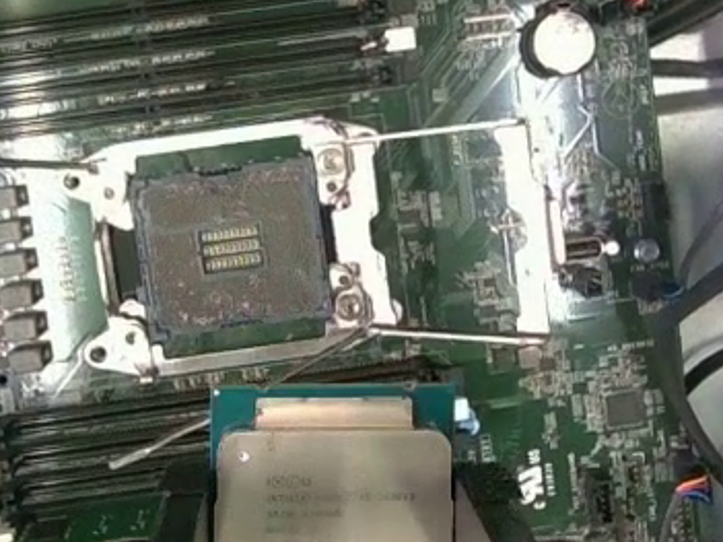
Which direction on screen, down or up, brings the cpu to the socket? Answer: Up.
Destination is the cpu. Moving the socket there: closer to the camera or farther from the camera? Answer: Closer.
Compared with 18 cm, is the socket wider? Answer: No.
